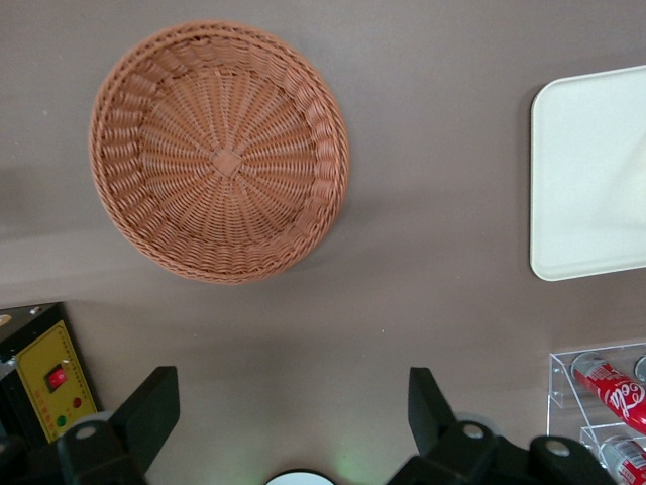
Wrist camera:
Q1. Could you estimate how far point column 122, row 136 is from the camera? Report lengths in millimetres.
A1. 456 mm

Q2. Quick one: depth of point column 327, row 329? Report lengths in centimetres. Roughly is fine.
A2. 57 cm

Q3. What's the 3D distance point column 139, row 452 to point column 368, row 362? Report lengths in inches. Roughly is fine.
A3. 20 in

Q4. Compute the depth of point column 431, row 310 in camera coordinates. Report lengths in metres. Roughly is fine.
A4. 0.57 m

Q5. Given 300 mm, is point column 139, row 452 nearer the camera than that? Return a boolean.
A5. True

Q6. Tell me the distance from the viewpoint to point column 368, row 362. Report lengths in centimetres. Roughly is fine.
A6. 59 cm

